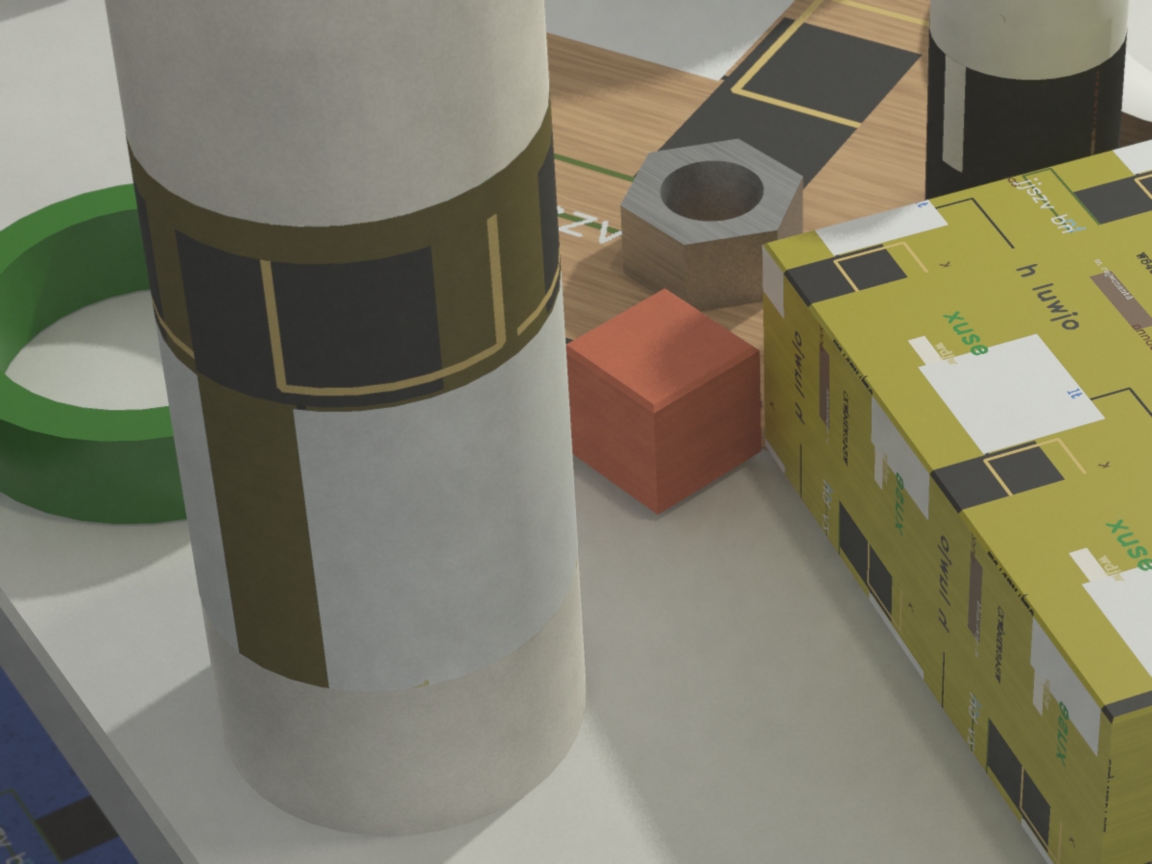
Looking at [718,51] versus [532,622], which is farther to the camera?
[718,51]

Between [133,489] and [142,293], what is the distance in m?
0.086

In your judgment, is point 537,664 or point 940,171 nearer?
point 537,664

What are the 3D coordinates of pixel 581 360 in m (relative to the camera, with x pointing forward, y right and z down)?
(0.728, 0.001, -0.016)

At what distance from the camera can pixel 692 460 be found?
731 mm

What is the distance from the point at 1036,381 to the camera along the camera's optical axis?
2.205 ft

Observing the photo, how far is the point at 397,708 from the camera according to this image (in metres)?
0.641

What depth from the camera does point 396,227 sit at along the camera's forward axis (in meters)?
0.570

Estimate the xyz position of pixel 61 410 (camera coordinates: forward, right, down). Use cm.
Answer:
(73.3, -11.3, -0.5)

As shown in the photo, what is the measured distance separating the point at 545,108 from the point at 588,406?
0.152 meters

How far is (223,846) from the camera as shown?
66.4 cm

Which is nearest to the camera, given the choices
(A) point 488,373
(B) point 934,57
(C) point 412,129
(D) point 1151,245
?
(C) point 412,129

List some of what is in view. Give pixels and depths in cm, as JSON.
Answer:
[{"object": "nut", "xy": [708, 221], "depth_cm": 81.2}]

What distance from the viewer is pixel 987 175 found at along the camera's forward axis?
0.758 m

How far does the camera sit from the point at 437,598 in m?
0.626

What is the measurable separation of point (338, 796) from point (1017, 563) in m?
0.141

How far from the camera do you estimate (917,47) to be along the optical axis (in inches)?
34.28

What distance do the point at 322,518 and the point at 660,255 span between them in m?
0.195
